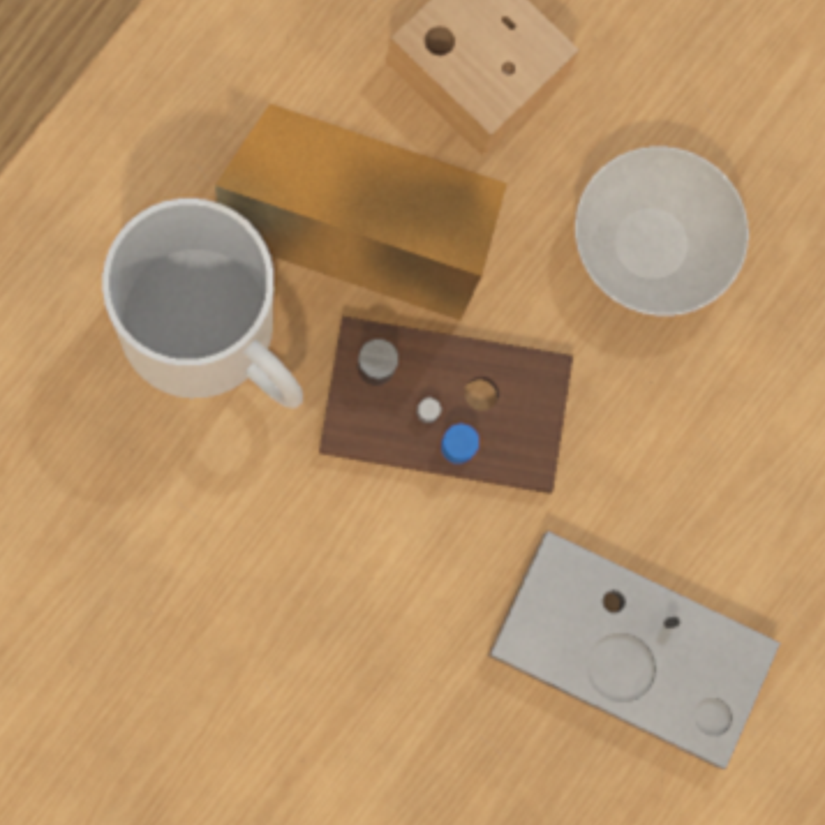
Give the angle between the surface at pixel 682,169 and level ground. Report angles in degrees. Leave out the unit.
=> 54
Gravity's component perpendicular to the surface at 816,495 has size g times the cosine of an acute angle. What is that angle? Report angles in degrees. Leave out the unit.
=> 0
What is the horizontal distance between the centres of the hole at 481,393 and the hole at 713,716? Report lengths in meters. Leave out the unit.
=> 0.212
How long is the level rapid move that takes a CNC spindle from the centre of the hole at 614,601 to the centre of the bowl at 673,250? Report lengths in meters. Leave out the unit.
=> 0.204
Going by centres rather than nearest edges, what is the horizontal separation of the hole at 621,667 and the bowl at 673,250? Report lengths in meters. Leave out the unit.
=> 0.238
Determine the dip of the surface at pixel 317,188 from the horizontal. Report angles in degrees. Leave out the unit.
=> 56
